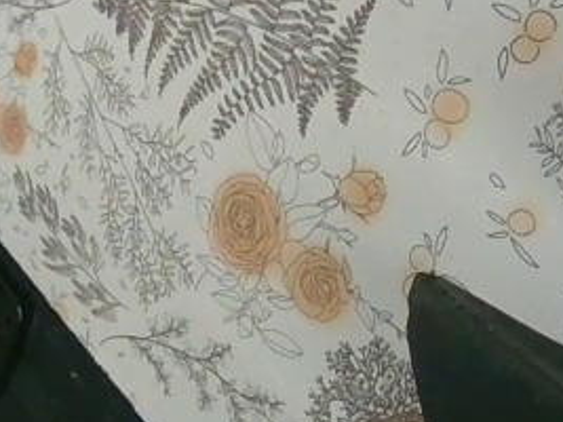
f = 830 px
the depth at the surface at x=302, y=193? Tell me briefly. -> Around 12.3in.
What distance separates the surface at x=161, y=266 from the camera? Tell me briefly. -> Close to 14.4in.
How far apart are the surface at x=479, y=39 and the surface at x=313, y=357 in real space, point to point? Tell me briefly. -> Straight line: 5.1in.
Checking: how far is the surface at x=327, y=68 from my camera right now? Tell me briefly. -> Its depth is about 11.8in.
Which is nearer in depth, the surface at x=479, y=39 or the surface at x=313, y=357? Tell me briefly. -> It looks like the surface at x=479, y=39 is nearer.
How far away from the viewer does the surface at x=338, y=49 sit? Tell me briefly. -> Around 11.7in.
